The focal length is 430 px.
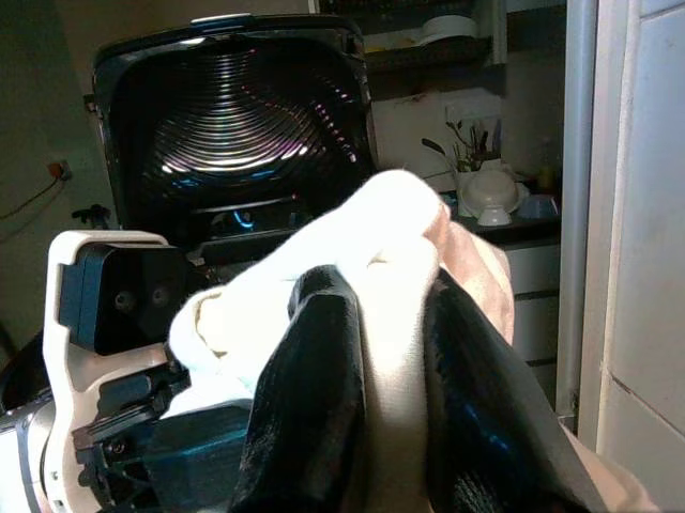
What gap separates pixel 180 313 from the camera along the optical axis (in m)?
0.137

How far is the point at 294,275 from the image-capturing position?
10.8 cm

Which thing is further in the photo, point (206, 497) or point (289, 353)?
point (206, 497)

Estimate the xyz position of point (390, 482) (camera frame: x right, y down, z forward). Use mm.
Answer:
(7, 34, 64)

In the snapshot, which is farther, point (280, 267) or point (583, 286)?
point (583, 286)

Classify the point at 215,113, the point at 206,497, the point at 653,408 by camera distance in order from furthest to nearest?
the point at 215,113 → the point at 653,408 → the point at 206,497

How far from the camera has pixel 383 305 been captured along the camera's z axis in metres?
0.077

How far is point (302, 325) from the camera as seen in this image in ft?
0.224

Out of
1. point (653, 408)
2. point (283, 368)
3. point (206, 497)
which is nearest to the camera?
point (283, 368)

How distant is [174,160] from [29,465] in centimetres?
66.0

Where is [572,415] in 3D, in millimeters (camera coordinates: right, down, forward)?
(212, 152, 399)

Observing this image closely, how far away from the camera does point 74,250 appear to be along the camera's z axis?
0.146 meters

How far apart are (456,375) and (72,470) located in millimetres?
141

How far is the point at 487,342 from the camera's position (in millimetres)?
66

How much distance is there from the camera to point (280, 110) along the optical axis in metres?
0.737

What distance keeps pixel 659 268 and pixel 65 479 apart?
0.345 meters

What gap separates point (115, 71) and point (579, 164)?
28.48 inches

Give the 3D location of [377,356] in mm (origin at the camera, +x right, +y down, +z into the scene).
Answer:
(5, 17, 70)

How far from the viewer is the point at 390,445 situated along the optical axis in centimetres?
6.4

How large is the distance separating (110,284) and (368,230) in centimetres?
9.7

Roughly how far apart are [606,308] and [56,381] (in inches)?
14.43

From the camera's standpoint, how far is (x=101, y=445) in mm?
139
